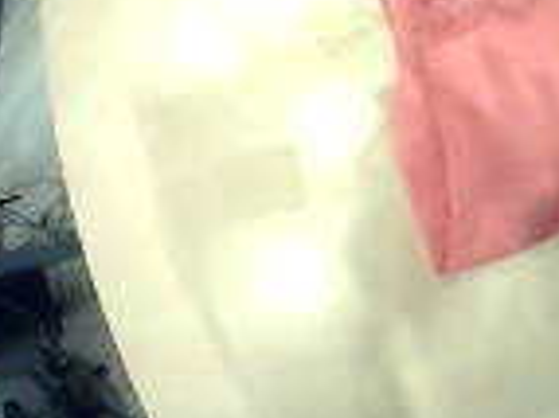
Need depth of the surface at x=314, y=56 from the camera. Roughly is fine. 19 cm
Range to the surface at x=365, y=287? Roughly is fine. 20 cm
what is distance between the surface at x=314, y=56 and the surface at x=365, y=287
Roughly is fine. 16 cm
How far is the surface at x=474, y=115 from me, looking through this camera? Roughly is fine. 15 cm
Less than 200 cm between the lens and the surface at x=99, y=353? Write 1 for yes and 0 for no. 1
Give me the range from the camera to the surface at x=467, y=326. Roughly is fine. 18 cm
